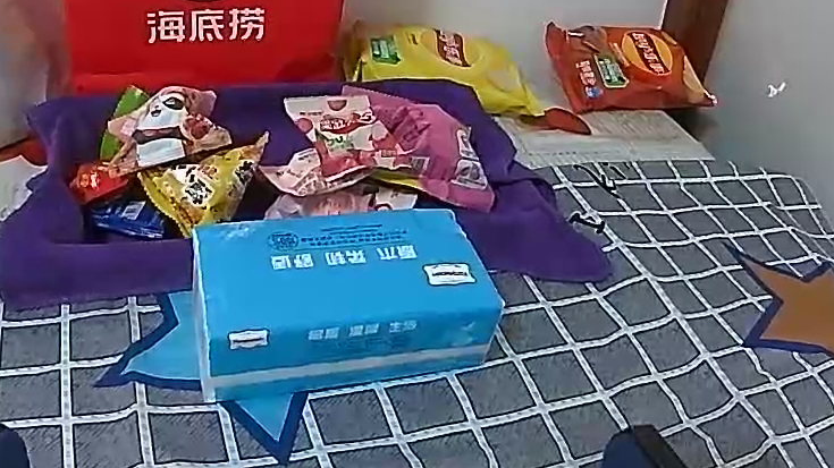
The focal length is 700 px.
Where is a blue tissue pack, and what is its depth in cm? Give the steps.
Position in the image: (345, 301)
Opposite edges: (195, 314), (493, 284)
Size in the image = sqrt((493 - 195)^2 + (314 - 284)^2) = 300 px
Real size ≈ 15.6 cm
Depth = focal length * real size / size in the image = 700 * 15.6 / 300 = 36.4 cm
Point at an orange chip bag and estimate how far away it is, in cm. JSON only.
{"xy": [629, 69], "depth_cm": 68.7}
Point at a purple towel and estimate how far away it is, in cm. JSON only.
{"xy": [56, 262], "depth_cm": 38.5}
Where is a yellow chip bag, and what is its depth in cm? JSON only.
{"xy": [441, 64], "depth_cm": 63.6}
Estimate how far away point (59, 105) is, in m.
0.526
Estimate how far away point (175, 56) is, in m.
0.555
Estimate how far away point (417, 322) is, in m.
0.350
